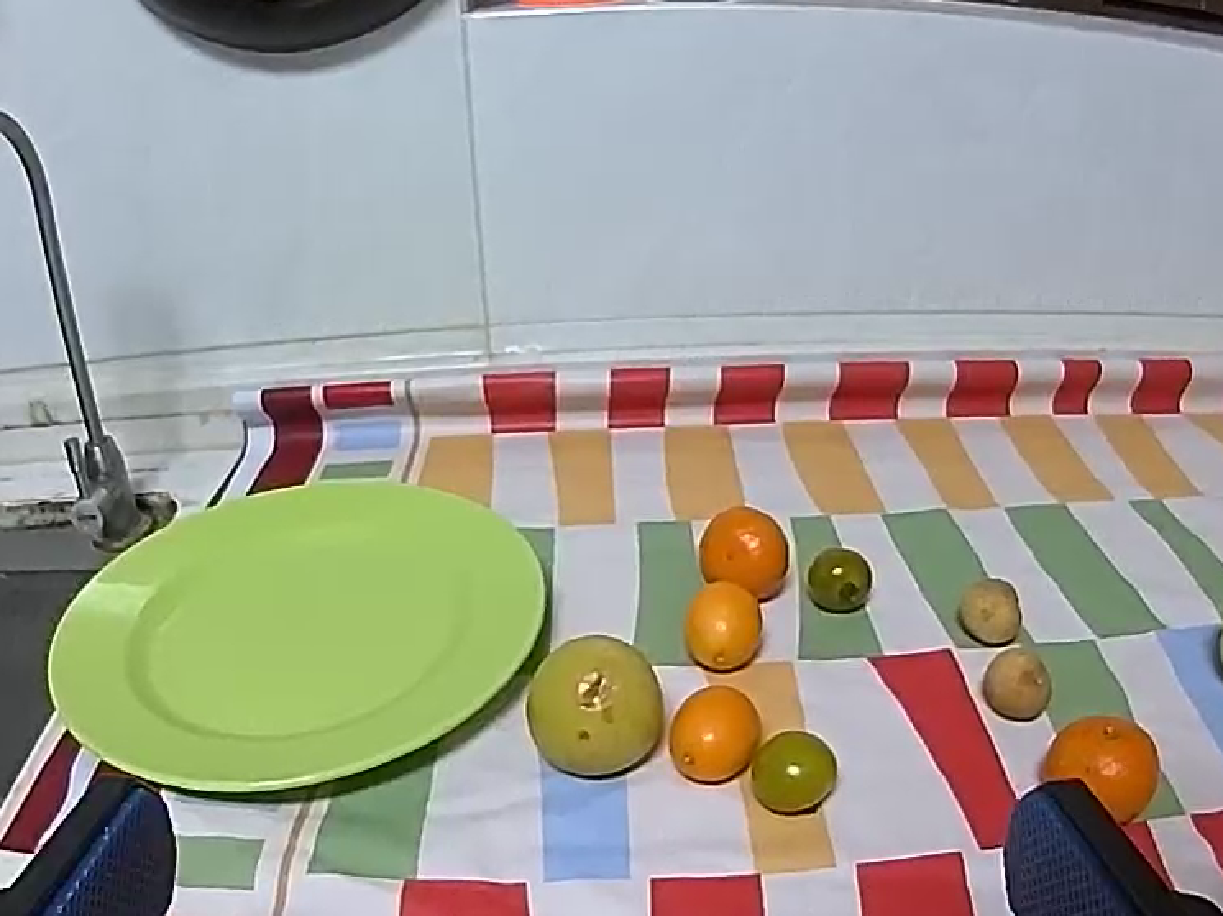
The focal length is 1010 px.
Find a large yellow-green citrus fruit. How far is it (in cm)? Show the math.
Location: (593, 706)
Opposite edges: (595, 636), (595, 777)
Apparent span = 777 - 636 = 141 px
Actual span ~ 4.9 cm
Distance = focal length * actual span / apparent span = 1010 * 4.9 / 141 = 35.1 cm
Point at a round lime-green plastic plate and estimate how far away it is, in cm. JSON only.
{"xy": [294, 636], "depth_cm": 42.9}
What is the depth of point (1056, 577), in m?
0.449
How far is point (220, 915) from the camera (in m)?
0.300
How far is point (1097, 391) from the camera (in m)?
0.592
